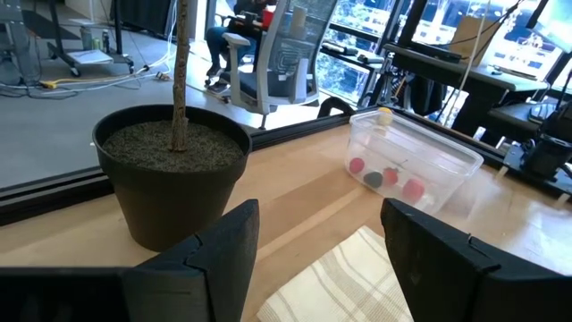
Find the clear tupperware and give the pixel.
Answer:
(413, 160)

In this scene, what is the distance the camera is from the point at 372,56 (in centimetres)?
202.1

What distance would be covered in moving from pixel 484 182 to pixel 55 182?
657mm

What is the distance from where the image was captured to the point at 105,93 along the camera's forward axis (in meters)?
2.528

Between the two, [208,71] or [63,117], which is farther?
[208,71]

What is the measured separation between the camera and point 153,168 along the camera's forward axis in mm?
203

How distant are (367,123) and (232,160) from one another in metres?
0.293

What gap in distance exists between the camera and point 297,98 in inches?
68.71

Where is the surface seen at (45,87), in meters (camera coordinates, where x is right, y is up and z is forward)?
(-2.012, 0.634, 2.364)

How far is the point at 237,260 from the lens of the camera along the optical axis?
3.05 inches

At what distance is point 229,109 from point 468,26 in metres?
2.027

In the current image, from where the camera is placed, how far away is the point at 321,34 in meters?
1.680

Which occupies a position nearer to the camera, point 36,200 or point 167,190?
point 167,190

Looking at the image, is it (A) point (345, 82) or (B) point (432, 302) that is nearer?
(B) point (432, 302)

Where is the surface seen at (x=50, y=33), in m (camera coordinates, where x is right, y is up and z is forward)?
(-2.293, 1.255, 2.757)

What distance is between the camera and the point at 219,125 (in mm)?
268

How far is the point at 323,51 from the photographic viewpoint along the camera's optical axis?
2.015 m

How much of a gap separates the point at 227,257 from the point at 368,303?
0.660 feet
